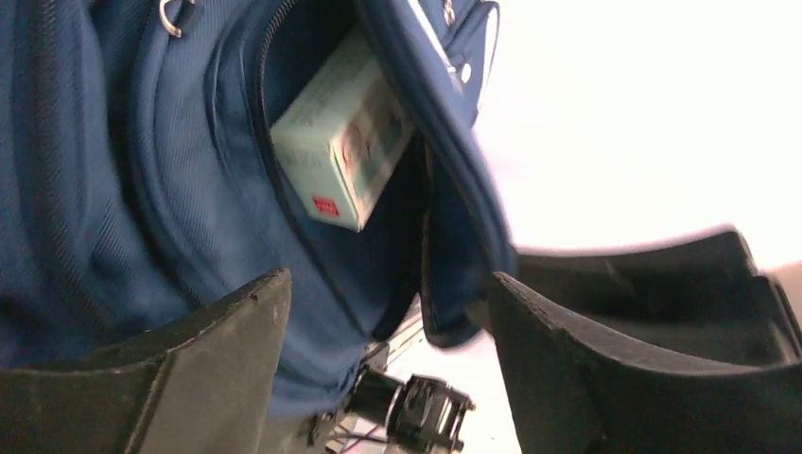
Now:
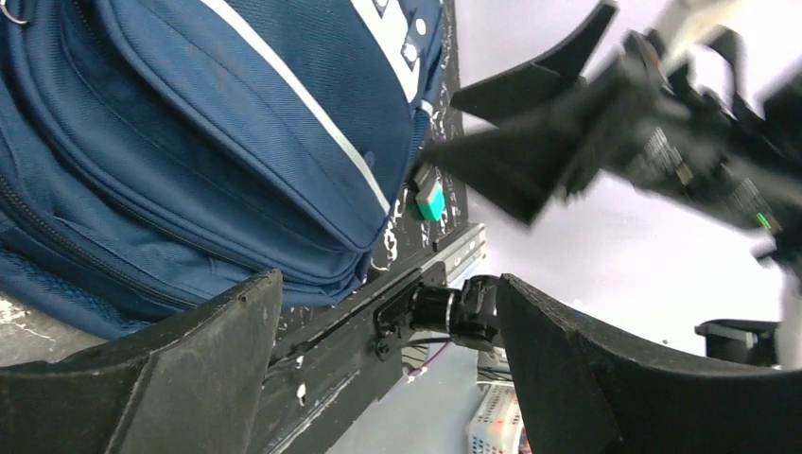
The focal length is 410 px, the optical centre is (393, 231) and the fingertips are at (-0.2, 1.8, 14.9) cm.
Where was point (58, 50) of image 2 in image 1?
[203, 79]
